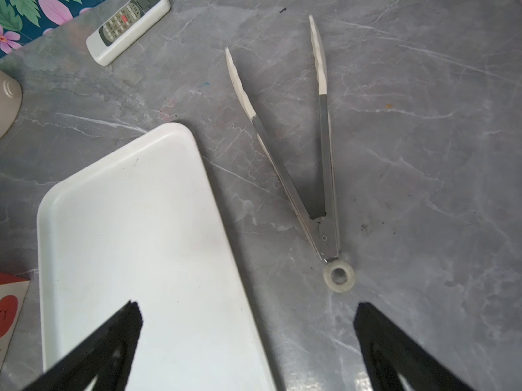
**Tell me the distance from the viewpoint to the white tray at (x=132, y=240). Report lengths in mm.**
approximately 240mm

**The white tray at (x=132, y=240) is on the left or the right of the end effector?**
left

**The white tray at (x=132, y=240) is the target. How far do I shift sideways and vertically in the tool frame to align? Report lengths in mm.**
122mm left, 68mm down

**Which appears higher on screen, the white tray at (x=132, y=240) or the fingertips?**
the white tray at (x=132, y=240)

